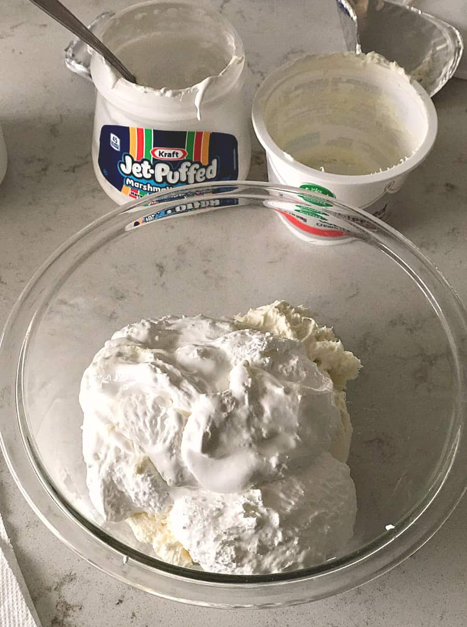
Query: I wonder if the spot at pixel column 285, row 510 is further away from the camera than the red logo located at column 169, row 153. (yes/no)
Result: no
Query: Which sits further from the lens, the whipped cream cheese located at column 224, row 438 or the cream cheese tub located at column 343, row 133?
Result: the cream cheese tub
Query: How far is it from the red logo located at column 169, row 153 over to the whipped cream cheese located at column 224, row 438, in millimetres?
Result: 200 mm
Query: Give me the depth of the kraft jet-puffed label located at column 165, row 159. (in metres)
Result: 0.611 m
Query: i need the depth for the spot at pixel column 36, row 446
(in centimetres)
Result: 53.6 cm
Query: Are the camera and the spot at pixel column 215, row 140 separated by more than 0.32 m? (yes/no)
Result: yes
